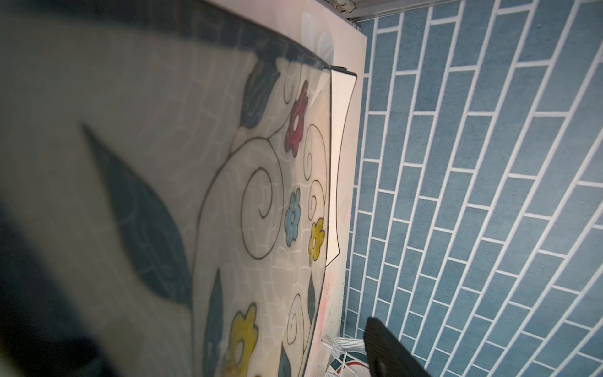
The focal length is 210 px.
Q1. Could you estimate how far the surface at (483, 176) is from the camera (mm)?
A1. about 383 mm

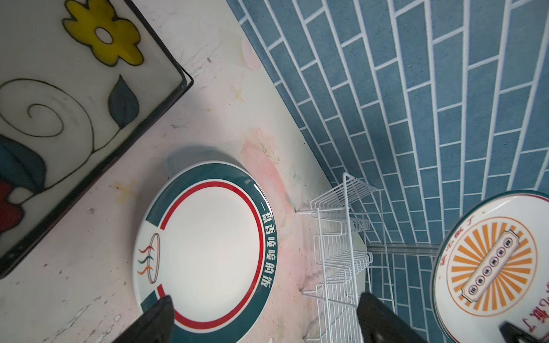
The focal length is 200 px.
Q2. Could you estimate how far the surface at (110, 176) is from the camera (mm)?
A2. about 171 mm

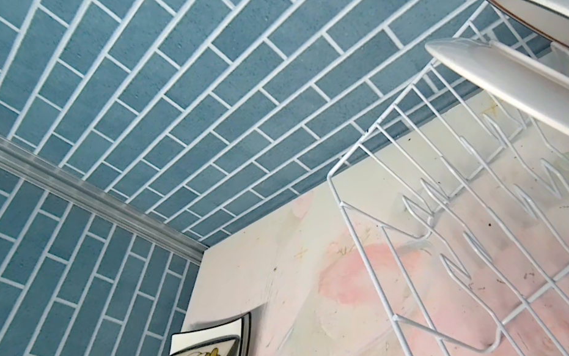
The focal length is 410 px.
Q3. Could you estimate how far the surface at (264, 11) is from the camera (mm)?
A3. about 528 mm

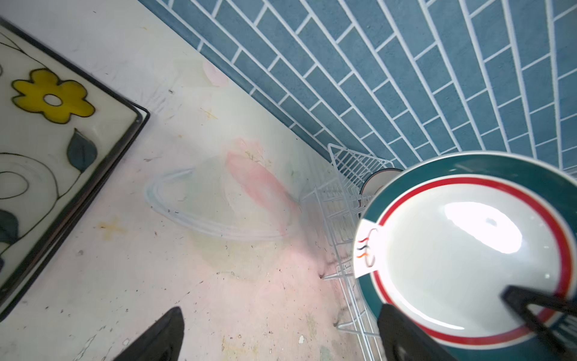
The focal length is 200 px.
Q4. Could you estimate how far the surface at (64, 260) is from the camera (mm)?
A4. about 178 mm

